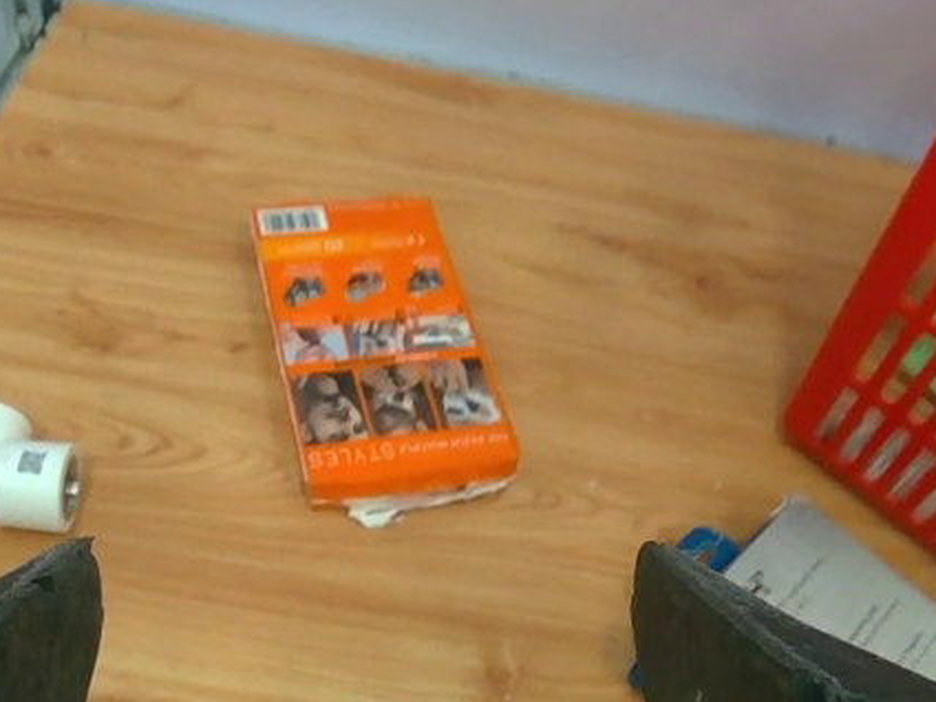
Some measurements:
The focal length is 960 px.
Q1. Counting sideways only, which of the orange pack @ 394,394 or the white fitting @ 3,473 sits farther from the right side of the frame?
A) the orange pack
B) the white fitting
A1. B

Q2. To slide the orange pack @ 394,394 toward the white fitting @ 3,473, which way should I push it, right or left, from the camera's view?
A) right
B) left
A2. B

